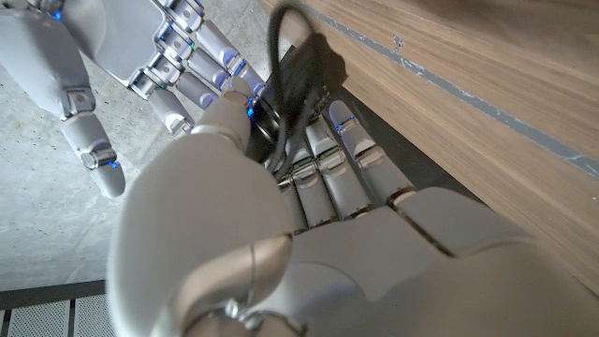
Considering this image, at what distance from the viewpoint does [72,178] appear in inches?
30.69

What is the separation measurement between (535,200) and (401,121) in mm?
234

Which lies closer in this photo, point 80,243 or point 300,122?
point 300,122

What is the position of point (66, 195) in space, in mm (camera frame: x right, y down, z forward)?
(-886, 76, 810)

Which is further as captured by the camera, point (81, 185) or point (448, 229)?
point (81, 185)

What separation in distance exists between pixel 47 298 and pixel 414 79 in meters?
1.68

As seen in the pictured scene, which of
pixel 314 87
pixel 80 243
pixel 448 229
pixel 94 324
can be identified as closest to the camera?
pixel 448 229

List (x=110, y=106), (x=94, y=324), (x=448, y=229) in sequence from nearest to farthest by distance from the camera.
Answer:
(x=448, y=229)
(x=110, y=106)
(x=94, y=324)

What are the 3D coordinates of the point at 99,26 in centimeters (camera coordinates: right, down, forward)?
(-13.5, -9.4, 14.5)

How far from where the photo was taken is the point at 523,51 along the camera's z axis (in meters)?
0.14

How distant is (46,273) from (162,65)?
1.44 metres

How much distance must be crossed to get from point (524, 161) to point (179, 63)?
13.87 inches

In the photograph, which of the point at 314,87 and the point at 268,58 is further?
the point at 268,58

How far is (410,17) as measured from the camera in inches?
8.08

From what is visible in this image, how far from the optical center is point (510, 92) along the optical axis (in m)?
0.18

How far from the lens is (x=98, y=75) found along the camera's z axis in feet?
2.08

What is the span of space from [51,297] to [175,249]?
5.307ft

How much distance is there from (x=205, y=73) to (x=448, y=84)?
0.25 m

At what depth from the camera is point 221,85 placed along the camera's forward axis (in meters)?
0.18

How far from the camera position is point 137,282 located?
1.74 inches

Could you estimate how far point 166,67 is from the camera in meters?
0.17

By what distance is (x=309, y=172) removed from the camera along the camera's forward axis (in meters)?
0.12

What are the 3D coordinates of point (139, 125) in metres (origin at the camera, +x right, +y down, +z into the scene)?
(-0.579, -0.165, 0.780)
